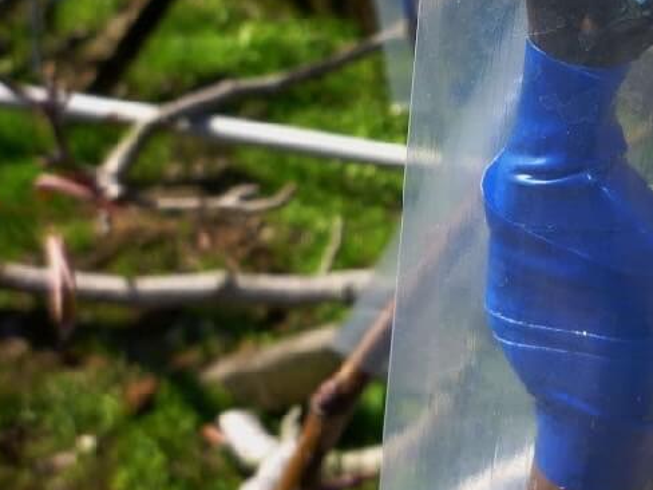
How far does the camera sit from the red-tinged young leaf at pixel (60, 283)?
73.2 cm
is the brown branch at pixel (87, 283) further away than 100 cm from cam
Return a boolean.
False
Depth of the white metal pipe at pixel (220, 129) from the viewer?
88.9 cm
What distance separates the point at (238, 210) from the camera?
101.0 cm
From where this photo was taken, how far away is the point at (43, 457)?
82.3 cm
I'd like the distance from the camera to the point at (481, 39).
39.7 cm
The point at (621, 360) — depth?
39.6 cm
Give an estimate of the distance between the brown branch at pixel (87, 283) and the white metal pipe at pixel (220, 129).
11.9 cm
